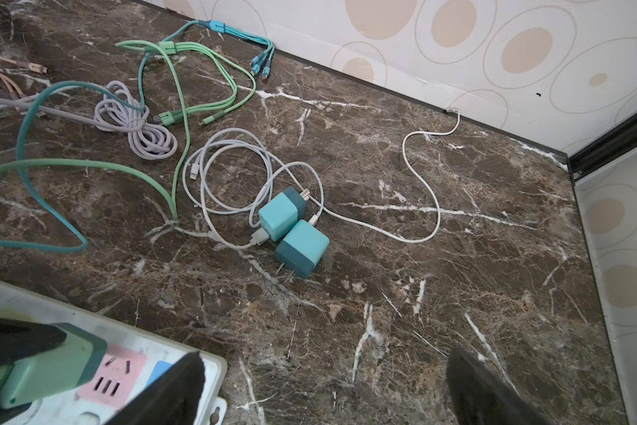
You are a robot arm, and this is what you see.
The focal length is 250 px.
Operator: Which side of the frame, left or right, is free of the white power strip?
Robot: right
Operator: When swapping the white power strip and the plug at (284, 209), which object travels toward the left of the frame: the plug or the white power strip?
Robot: the plug
